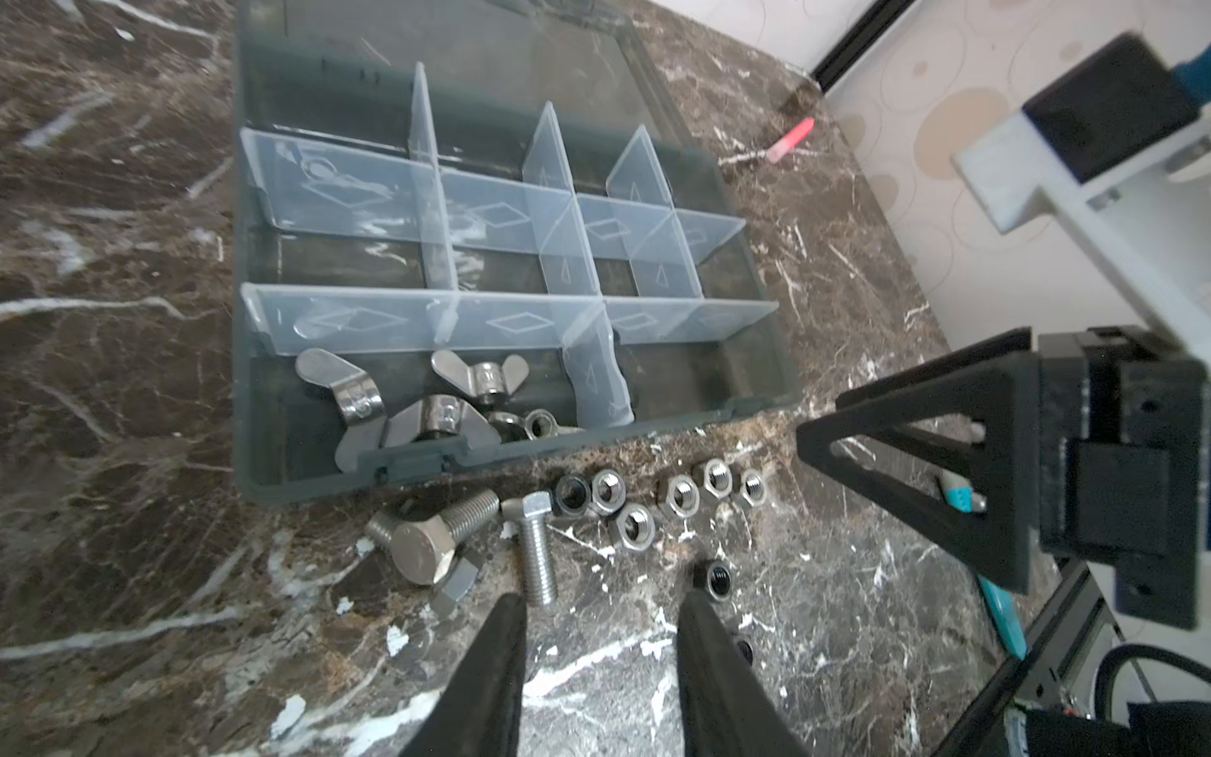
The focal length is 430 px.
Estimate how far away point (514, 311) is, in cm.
20.5
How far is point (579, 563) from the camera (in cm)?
22.7
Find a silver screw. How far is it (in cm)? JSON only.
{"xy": [527, 511], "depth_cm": 20.0}
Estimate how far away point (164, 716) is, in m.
0.14
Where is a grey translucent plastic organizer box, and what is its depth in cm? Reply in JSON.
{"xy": [334, 193], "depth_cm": 19.9}
